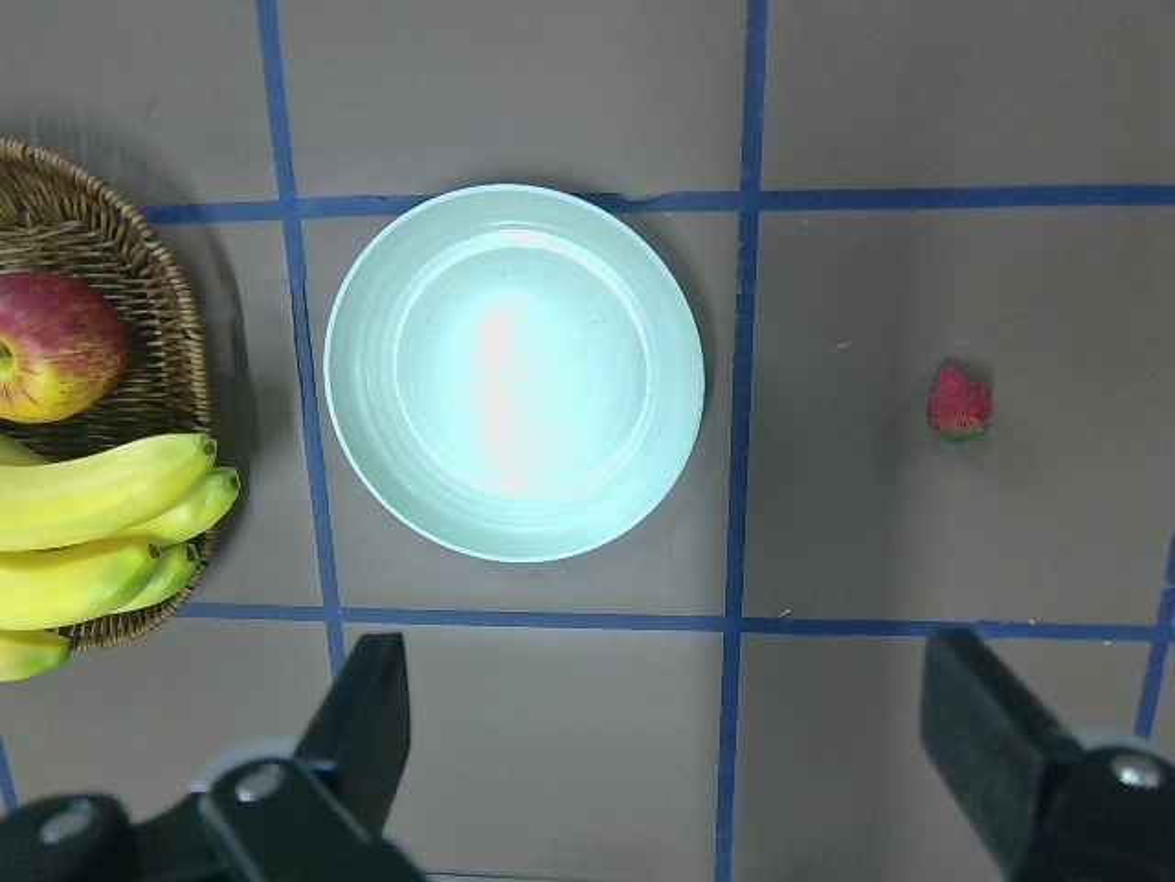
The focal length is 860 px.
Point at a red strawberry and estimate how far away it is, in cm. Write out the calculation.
Position in the image: (961, 405)
Edge pixels: (960, 368), (960, 441)
Apparent size = 441 - 368 = 73 px
True size ≈ 3.8 cm
Depth = focal length × true size / apparent size = 860 × 3.8 / 73 = 44.8 cm
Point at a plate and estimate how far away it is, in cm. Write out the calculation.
Position in the image: (516, 372)
Edge pixels: (326, 358), (701, 387)
Apparent size = √((701 - 326)² + (387 - 358)²) = 376 px
True size ≈ 19.5 cm
Depth = focal length × true size / apparent size = 860 × 19.5 / 376 = 44.6 cm
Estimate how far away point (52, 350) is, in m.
0.412
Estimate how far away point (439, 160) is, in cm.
43.7
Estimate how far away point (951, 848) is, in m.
0.529
